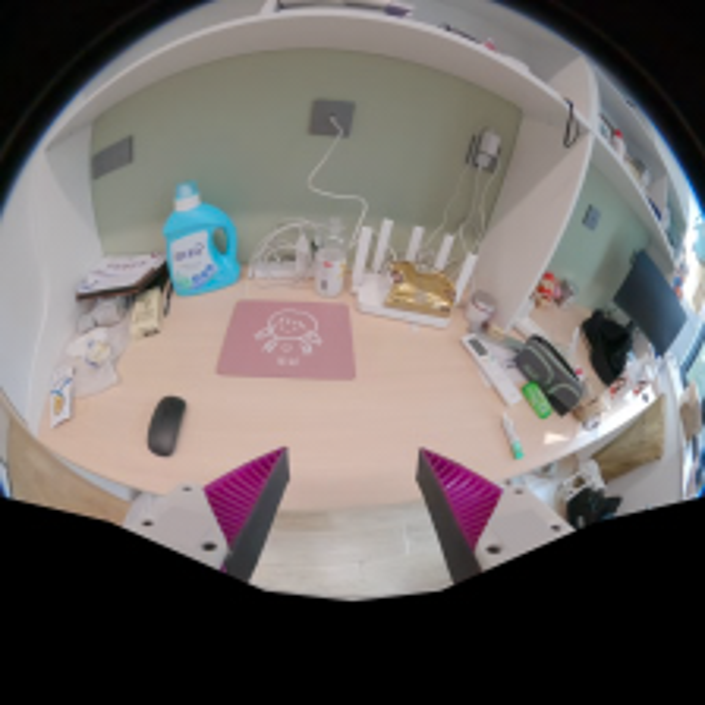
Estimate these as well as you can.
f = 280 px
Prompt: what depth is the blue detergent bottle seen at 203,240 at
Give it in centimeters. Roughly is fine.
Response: about 50 cm

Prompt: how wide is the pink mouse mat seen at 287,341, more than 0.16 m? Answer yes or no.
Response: yes

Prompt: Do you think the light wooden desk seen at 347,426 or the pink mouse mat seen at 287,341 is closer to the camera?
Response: the light wooden desk

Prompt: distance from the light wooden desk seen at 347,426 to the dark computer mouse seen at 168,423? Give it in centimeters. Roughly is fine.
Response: about 30 cm

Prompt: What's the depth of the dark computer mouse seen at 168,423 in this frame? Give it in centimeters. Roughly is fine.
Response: about 35 cm

